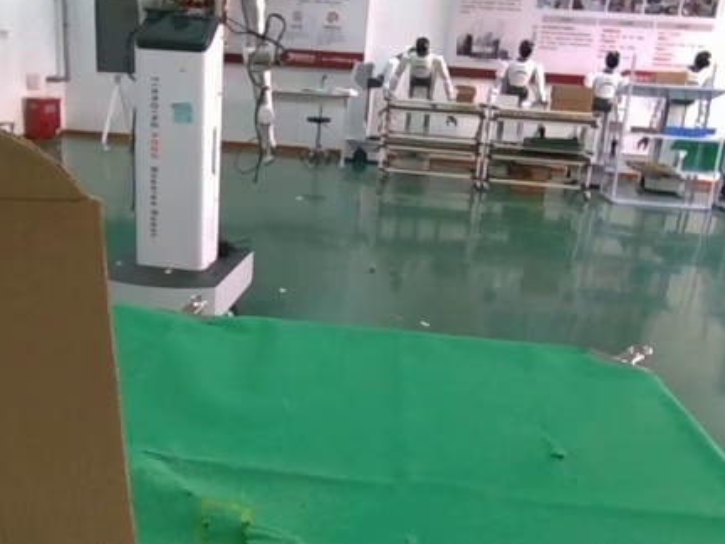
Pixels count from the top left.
Between pixel (173,178) and pixel (651,229), how much farther out is the latter, in m?
Answer:
2.69
Give me the range from the camera to pixel (240,141). (in m)
Answer:
5.93
Tell me the distance from the camera to pixel (381,9). (in m)
Answer:
6.31
Guess how far pixel (714,422) is from the lens. (in m)
Answer:
2.46
please estimate depth for pixel (579,435)
(in m)
Answer:
0.63
